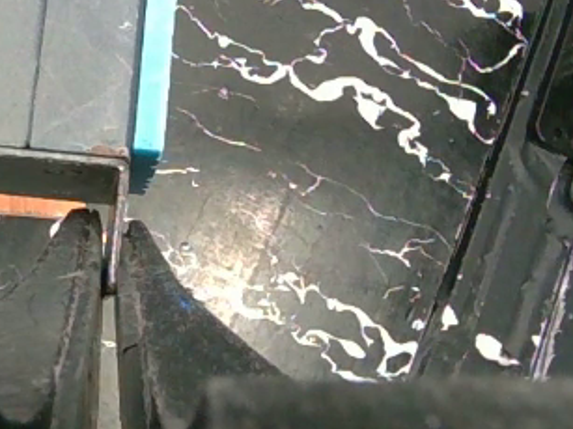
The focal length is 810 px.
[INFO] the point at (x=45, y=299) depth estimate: 98mm
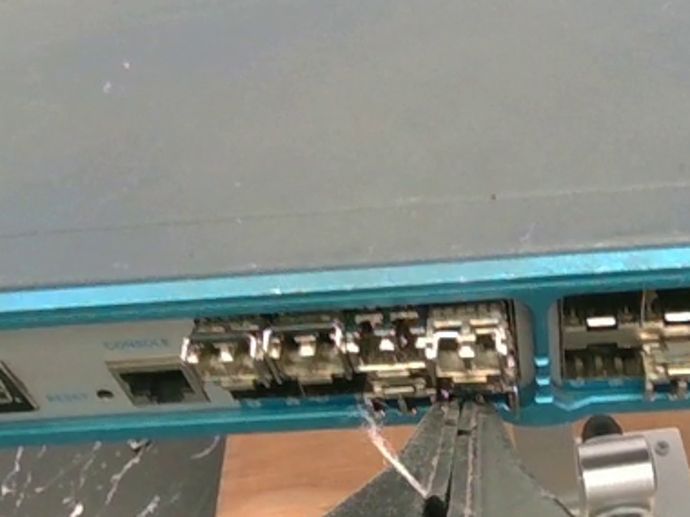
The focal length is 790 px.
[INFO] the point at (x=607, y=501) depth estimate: 351mm
